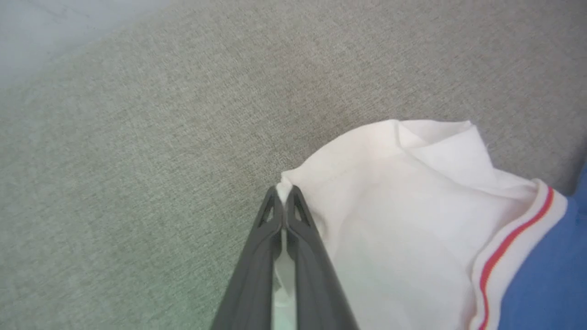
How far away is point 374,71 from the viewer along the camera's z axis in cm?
13.7

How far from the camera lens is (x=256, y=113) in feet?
0.424

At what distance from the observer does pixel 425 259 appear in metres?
0.103

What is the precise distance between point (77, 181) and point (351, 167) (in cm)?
14.7

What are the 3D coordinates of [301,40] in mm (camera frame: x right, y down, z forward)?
(7, -76, 143)

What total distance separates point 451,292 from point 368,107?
3.96 inches

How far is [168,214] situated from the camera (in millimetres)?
114

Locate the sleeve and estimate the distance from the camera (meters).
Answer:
(390, 192), 0.112 meters

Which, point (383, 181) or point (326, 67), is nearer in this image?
point (383, 181)

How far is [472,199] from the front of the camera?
0.109 meters

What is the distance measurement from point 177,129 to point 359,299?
12.7 centimetres

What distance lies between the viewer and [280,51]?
0.141 m

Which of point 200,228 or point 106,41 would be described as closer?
point 200,228

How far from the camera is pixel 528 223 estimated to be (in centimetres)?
10.4

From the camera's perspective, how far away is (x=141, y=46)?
14.3 centimetres

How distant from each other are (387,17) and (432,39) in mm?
33

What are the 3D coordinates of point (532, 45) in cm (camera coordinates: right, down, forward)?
(17.1, -8.0, 14.8)
